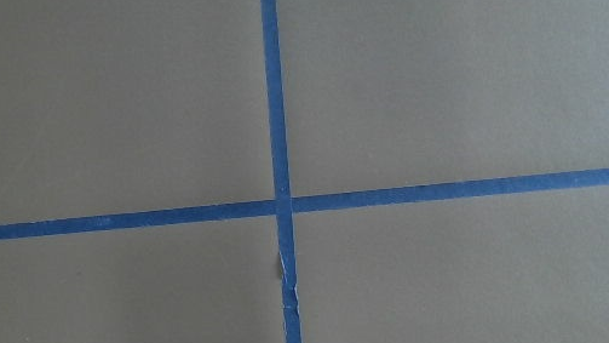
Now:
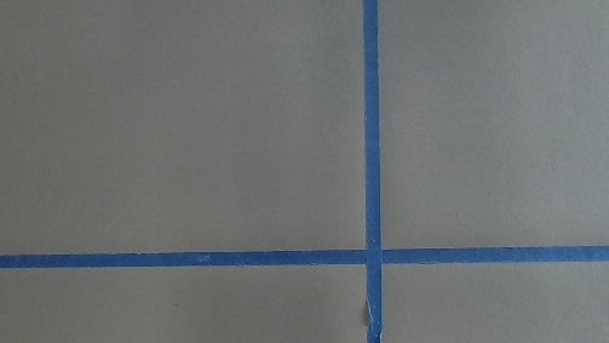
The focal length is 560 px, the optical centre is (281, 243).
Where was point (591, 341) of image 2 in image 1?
[508, 275]
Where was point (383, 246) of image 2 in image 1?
[292, 194]
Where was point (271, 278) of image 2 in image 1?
[178, 237]
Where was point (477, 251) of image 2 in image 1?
[389, 192]
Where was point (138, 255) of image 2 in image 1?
[33, 224]
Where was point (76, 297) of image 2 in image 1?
out of view
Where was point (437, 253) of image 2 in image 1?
[349, 198]
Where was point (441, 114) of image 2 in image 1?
[344, 49]
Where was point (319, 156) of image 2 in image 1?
[218, 103]
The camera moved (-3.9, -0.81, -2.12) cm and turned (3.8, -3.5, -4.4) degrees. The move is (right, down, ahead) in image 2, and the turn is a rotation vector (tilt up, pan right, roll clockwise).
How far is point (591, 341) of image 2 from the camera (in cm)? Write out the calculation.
Match in image 1: (508, 275)
Lens distortion: small
Corrected for the turn = (508, 275) rotated by (-3.8, 3.5, 4.4) degrees = (546, 333)
Disparity in x = 546 - 591 = -45 px
Pixels from centre = 546 - 281 = 265 px
Depth = (focal length * move right - pixels from centre * move ahead) / disparity = (560 * (-3.9) - 265 * (-2.12)) / (-45) = (-2184 - (-561.8)) / (-45) = -1622.2 / (-45) = 36.0 cm
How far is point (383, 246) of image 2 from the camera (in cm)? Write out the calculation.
Match in image 1: (292, 194)
Lens distortion: small
Corrected for the turn = (292, 194) rotated by (-3.8, 3.5, 4.4) degrees = (328, 233)
Disparity in x = 328 - 383 = -55 px
Pixels from centre = 328 - 281 = 47 px
Depth = (focal length * move right - pixels from centre * move ahead) / disparity = (560 * (-3.9) - 47 * (-2.12)) / (-55) = (-2184 - (-99.64)) / (-55) = -2084.36 / (-55) = 37.9 cm
